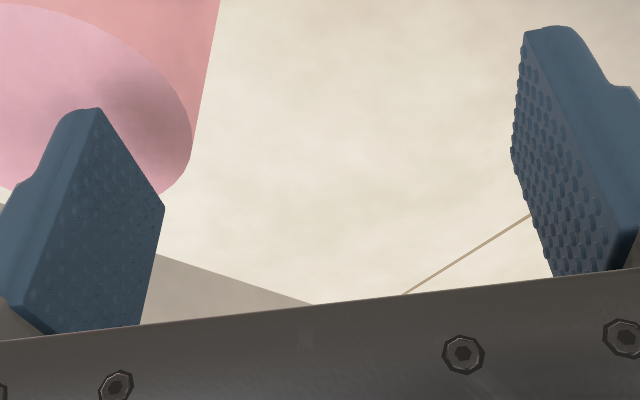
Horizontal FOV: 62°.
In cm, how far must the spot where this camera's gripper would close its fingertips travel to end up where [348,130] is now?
26.3

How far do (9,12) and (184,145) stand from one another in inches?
2.04

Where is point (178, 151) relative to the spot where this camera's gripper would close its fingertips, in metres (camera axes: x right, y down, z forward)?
(-0.040, 0.003, 0.022)

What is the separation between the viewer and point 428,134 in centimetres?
39.5

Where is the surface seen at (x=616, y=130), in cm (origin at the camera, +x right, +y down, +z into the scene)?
(4.8, -1.1, 8.6)

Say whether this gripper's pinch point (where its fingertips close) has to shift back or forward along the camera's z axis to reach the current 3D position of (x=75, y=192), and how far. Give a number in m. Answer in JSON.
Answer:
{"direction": "back", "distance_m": 0.022}

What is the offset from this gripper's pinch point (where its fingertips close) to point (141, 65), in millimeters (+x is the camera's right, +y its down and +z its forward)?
(-43, -16, -1)

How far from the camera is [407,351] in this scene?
63mm

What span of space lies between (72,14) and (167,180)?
0.184 feet

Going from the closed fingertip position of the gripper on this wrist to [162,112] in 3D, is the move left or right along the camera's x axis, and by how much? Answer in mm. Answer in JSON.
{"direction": "left", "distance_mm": 41}

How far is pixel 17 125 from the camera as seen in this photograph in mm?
144

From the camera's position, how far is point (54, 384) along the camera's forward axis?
2.73 inches

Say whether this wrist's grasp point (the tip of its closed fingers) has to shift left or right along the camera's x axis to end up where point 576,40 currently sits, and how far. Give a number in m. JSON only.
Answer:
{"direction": "right", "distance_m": 0.051}

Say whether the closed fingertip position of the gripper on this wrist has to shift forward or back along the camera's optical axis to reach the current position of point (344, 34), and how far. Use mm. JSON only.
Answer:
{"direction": "forward", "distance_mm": 198}

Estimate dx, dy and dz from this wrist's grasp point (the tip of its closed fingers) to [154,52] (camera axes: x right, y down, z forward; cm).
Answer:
(-4.1, -2.0, 0.2)

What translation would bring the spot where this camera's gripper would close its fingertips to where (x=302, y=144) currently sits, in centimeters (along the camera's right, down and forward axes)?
(-1.2, -2.5, 27.0)

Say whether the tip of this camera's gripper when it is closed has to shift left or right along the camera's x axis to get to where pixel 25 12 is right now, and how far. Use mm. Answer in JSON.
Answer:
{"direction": "left", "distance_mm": 65}

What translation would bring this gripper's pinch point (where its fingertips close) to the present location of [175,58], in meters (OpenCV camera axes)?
(-0.038, -0.021, 0.010)

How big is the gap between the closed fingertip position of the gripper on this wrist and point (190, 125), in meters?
0.04

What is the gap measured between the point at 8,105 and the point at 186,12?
5.4 centimetres
